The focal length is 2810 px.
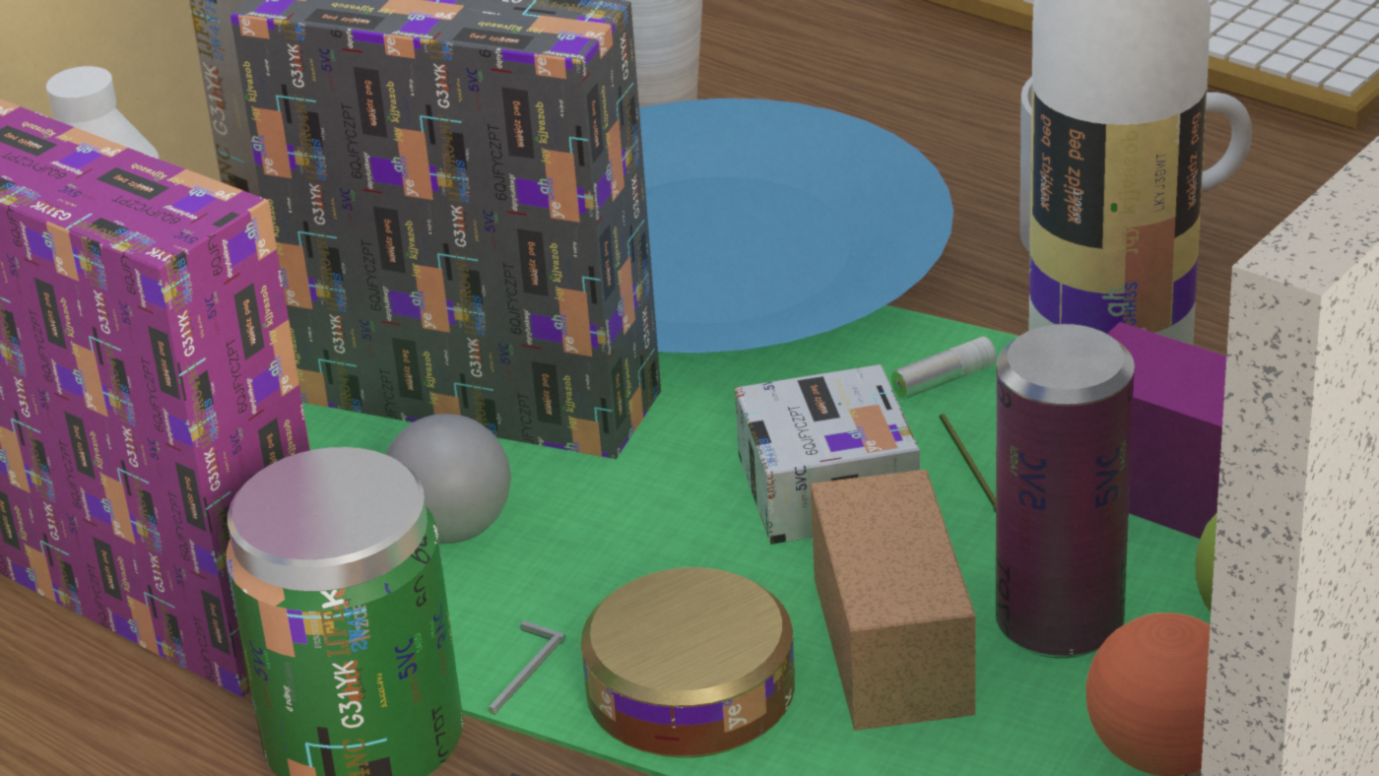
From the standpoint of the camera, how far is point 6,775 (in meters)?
1.132

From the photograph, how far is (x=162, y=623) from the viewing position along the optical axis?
116.8cm

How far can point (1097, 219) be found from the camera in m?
1.233

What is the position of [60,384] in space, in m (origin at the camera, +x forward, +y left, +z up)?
(1.123, 0.251, 0.001)

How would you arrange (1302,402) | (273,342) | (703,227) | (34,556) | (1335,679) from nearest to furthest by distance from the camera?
(1302,402) → (1335,679) → (273,342) → (34,556) → (703,227)

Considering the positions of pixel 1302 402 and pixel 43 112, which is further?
pixel 43 112

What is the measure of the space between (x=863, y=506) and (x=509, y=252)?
0.202 meters

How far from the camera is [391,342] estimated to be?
4.229 feet

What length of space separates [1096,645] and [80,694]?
0.421m

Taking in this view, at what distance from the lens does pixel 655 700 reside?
1.094 m

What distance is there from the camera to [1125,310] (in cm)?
125.8

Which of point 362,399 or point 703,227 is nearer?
point 362,399

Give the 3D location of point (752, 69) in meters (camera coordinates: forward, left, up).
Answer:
(1.584, -0.035, 0.179)

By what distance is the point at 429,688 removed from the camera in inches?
42.76

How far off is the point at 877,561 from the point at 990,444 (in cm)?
16.8

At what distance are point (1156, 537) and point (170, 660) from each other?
1.387 feet

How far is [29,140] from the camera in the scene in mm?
1124

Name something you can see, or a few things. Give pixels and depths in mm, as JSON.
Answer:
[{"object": "ball", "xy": [456, 473], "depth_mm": 1200}, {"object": "battery", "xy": [944, 367], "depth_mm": 1305}]
